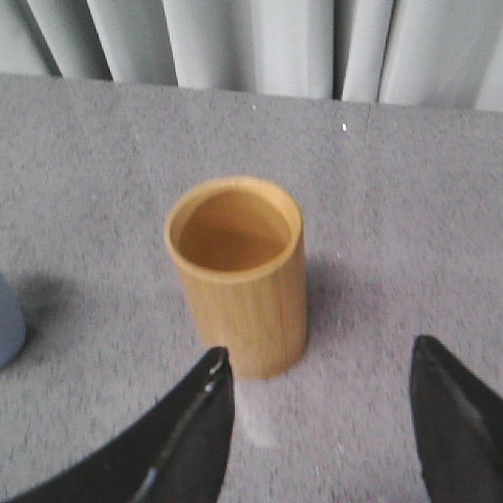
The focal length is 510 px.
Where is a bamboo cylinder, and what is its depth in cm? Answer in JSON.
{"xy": [235, 230], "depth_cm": 34.3}
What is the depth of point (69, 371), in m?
0.376
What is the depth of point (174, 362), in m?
0.380
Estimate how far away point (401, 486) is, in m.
0.325
